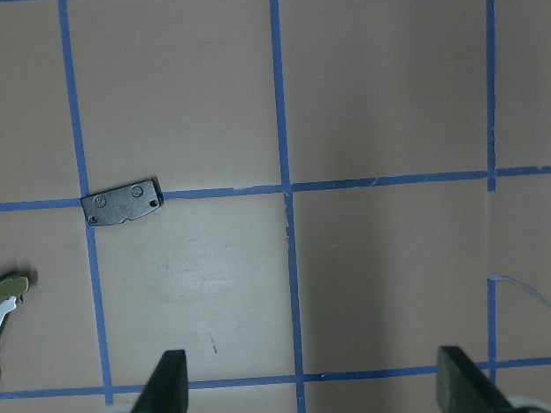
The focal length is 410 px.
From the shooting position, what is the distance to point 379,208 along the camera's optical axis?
0.49 metres

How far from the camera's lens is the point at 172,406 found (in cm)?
12.7

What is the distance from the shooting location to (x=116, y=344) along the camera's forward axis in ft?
1.67

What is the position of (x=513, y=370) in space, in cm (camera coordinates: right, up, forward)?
(29.9, -20.6, 50.9)

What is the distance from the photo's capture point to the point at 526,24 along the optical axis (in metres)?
0.46

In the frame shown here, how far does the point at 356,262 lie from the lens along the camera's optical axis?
1.624 feet

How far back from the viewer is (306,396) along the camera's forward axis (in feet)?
1.69

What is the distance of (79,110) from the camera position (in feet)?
1.57

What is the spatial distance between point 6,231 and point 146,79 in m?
0.25

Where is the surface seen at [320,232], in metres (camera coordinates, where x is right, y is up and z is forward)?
(0.054, -0.031, 0.491)

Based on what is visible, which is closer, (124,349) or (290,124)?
(290,124)

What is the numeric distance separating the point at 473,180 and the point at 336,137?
0.561 feet

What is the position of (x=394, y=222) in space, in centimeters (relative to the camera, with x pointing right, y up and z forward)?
(14.2, -1.9, 48.9)

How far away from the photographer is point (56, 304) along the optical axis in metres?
0.51

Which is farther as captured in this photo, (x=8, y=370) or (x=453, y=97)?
(x=8, y=370)

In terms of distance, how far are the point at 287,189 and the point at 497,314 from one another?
301 mm

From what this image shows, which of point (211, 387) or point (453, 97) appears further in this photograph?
point (211, 387)

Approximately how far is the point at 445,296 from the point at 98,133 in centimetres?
45.9

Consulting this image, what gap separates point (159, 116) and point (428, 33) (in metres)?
0.32

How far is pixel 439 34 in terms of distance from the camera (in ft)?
1.52

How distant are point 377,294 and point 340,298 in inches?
1.79
